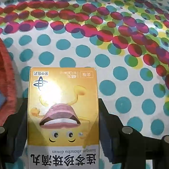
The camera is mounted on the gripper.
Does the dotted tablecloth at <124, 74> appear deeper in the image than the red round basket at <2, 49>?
Yes
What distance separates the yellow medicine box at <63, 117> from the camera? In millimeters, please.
About 100 mm
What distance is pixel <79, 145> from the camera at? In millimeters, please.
About 97 mm
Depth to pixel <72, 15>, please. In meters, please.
About 0.267 m
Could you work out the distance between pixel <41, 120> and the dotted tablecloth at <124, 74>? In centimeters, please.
About 16.3 cm
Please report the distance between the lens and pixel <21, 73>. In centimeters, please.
About 20.7 cm
